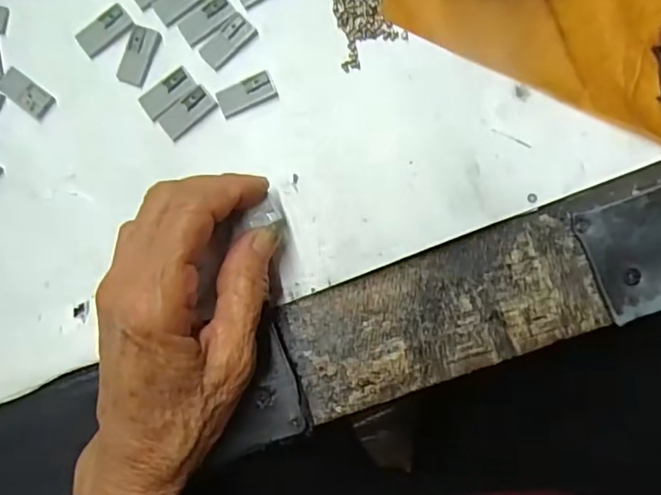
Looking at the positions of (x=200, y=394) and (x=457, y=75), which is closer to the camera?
(x=200, y=394)

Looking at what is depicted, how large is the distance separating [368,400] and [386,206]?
0.088 metres

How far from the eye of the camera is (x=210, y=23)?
0.856 feet

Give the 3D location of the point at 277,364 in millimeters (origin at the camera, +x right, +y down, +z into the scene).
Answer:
(-24, 51, 247)

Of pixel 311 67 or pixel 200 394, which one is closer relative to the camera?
pixel 200 394

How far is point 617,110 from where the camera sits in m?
0.261

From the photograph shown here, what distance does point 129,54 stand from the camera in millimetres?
260

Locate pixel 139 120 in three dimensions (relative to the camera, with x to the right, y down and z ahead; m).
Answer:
(-0.092, -0.061, 0.259)

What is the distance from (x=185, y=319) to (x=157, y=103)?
12.1 centimetres

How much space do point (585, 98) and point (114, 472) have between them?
0.251 metres

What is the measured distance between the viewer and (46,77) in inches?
10.28

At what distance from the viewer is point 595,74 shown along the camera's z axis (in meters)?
0.262

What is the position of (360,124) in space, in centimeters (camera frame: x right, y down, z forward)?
(1.3, -5.7, 25.5)

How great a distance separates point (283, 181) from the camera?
25.5cm

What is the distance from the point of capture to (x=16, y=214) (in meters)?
0.257

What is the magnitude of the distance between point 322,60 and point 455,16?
0.067m

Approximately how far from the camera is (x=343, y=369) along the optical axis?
25.8 cm

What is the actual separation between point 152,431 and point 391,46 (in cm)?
19.5

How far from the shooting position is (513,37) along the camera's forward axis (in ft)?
0.859

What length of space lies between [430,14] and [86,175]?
7.19 inches

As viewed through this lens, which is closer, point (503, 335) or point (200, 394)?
point (200, 394)
